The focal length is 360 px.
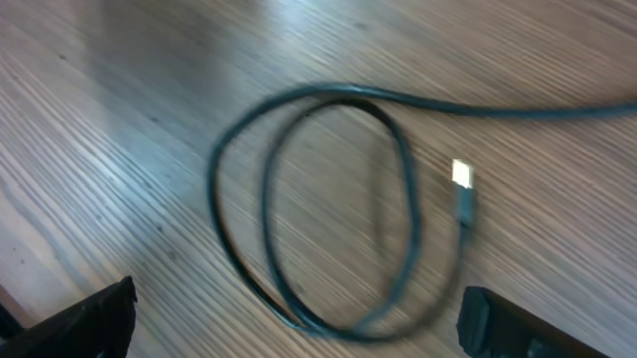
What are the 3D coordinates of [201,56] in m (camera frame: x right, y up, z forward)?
(-0.078, 0.082, 0.235)

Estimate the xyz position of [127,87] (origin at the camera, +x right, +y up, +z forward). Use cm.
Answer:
(-14.1, 6.8, 25.7)

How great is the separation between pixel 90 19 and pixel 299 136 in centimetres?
18.8

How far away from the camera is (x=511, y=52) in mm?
182

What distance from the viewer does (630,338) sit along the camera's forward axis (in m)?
0.187

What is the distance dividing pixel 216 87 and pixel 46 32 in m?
0.165

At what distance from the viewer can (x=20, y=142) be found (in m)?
0.302

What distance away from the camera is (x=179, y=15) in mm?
235

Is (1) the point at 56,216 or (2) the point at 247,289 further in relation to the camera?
(1) the point at 56,216

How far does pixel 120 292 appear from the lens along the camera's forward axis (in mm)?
86

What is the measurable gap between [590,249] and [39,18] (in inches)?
15.95

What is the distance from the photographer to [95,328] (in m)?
0.075

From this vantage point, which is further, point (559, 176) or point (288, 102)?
point (288, 102)

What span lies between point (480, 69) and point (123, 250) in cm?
28.2

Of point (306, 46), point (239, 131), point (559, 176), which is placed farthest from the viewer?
point (239, 131)

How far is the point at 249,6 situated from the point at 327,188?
0.404ft

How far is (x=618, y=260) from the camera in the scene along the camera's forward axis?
0.600ft

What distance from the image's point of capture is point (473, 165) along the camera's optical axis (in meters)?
0.196

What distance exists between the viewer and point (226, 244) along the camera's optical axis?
251 mm

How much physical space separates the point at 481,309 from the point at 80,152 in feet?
1.005

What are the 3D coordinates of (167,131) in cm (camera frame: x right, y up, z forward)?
(-10.8, 3.4, 25.2)

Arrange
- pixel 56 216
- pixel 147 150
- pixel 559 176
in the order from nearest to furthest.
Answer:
pixel 559 176 < pixel 147 150 < pixel 56 216

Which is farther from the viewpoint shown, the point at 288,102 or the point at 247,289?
the point at 247,289
